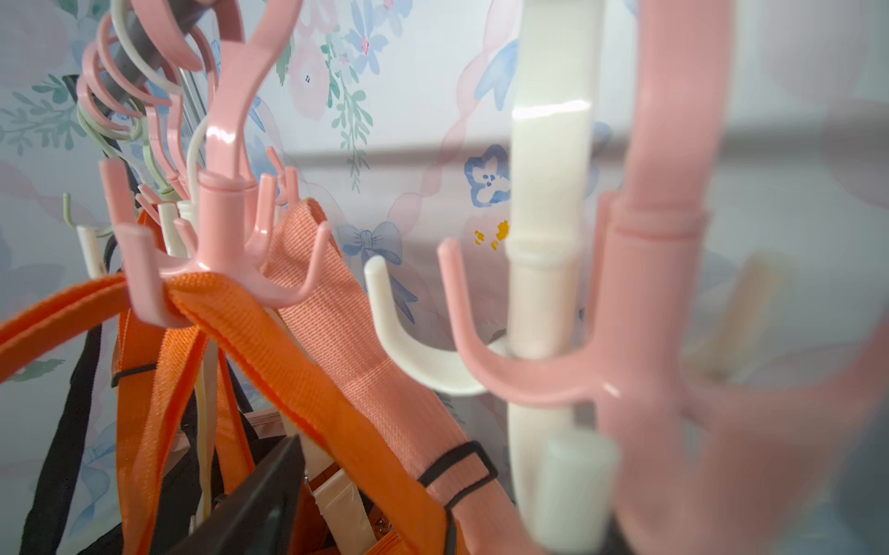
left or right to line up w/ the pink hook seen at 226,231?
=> left
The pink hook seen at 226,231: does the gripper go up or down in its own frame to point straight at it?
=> up
